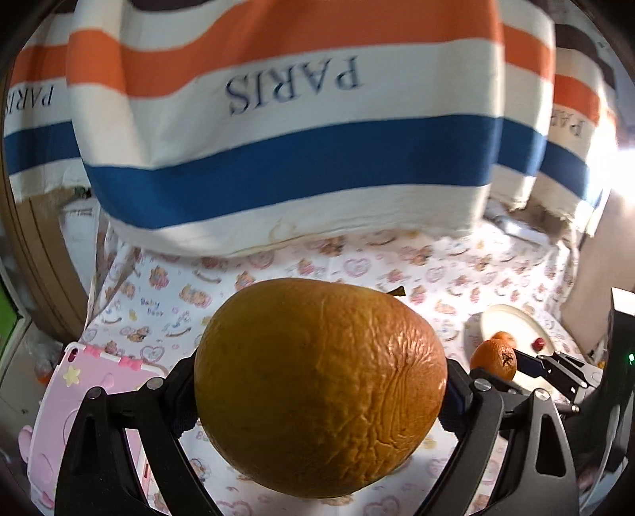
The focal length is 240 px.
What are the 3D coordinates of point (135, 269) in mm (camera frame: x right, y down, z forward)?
(-270, 6, 289)

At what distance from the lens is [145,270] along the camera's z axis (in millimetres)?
287

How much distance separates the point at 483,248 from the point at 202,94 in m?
0.420

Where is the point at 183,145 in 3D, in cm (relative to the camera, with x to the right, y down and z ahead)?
(-12.0, -10.8, 17.8)

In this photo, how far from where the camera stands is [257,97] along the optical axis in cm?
17.2

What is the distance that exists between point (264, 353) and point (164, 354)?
269 mm

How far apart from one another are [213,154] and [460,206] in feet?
0.737

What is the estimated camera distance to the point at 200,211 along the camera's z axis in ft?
0.684

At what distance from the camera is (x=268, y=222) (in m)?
0.225

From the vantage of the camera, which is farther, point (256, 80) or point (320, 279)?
point (320, 279)

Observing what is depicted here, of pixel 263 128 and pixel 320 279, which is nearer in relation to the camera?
pixel 263 128

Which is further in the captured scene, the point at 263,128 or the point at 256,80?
the point at 263,128

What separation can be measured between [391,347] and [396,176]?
185 mm

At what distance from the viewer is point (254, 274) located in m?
0.323

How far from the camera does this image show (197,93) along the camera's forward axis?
14.8 centimetres

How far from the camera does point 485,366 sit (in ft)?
0.522

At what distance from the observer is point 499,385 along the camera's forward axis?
129 mm

